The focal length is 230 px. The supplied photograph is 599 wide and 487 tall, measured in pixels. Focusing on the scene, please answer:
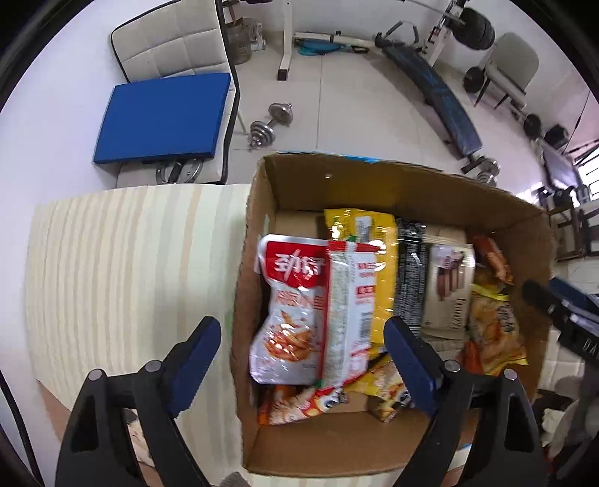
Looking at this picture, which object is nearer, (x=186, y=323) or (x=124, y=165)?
(x=186, y=323)

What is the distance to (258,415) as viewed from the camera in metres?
0.177

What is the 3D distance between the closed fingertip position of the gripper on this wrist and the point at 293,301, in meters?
0.055

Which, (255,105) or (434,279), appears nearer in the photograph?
(434,279)

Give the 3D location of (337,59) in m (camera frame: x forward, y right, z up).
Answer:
(1.198, 0.267, 1.408)

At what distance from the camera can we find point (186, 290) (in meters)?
0.249

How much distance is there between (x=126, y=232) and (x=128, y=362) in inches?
7.32

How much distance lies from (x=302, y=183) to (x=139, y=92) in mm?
737

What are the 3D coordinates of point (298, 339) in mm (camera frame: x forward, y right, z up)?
(183, -2, -71)

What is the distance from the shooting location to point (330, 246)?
17.0 centimetres

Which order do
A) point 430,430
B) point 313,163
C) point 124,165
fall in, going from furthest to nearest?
point 124,165
point 313,163
point 430,430

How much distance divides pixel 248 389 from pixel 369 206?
20.1 cm

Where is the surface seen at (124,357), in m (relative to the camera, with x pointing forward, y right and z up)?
(0.231, -0.251, -0.147)

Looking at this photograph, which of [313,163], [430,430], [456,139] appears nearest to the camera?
[430,430]

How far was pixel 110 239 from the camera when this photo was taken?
255 mm

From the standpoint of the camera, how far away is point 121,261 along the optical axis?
0.824 feet

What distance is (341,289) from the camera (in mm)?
174

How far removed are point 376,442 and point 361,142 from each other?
122.3cm

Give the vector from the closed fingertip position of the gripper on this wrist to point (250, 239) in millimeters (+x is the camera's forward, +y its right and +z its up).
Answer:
(26, -34, 45)

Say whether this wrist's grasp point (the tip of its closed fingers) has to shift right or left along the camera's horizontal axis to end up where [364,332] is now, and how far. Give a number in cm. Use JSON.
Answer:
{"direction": "right", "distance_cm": 5.8}

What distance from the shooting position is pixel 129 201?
26.4 centimetres

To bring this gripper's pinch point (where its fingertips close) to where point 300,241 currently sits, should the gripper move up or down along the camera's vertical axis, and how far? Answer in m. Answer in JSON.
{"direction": "up", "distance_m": 0.045}

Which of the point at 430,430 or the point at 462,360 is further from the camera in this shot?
the point at 462,360

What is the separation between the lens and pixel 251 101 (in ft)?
3.636

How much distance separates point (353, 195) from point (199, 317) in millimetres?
215

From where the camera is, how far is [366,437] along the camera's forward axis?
0.169 metres

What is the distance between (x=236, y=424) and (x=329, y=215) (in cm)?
27.6
